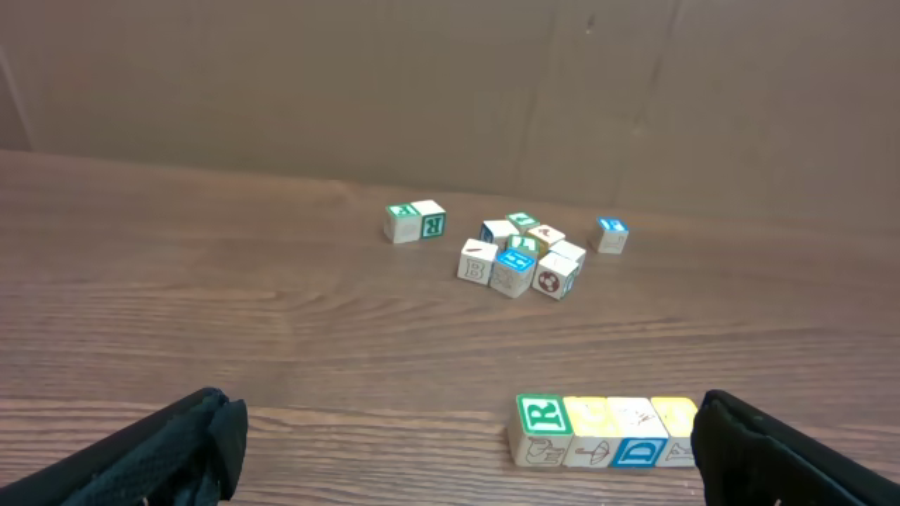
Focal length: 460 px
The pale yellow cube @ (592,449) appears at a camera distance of 27cm.
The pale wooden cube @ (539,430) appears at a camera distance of 26cm.
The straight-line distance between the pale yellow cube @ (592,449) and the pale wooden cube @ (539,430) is 4cm.
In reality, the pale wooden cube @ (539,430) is 4cm wide.
